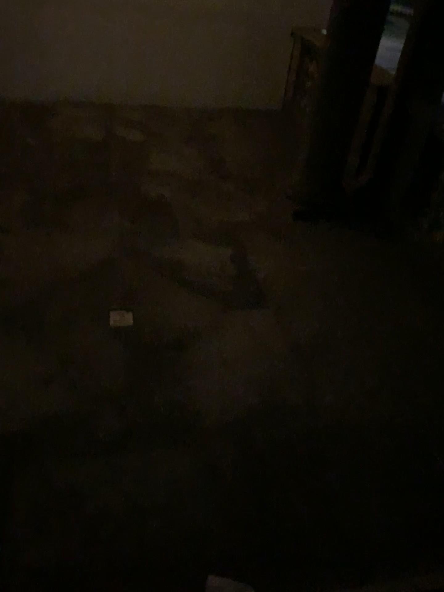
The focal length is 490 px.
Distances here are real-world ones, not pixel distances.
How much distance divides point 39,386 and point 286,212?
2.67 meters

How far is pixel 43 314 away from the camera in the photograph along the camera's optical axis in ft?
9.69

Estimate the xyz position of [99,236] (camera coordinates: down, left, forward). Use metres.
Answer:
(-0.41, 0.93, 3.74)

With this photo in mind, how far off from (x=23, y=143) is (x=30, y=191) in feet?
3.42

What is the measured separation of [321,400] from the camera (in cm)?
265

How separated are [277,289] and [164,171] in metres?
2.03

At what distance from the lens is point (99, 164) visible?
15.5 feet

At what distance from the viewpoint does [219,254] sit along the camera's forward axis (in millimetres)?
3703

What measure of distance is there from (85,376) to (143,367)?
31 cm

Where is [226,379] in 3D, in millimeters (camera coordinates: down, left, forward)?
(494, -30, 2693)

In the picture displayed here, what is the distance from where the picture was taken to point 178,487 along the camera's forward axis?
2.14 m

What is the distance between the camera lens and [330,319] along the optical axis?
320 centimetres

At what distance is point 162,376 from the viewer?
2660mm

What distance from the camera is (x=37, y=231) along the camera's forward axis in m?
3.71

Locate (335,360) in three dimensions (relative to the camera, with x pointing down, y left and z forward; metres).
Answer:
(0.42, -0.68, 2.90)

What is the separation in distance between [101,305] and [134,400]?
802 mm

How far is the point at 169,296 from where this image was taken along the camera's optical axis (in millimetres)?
3234
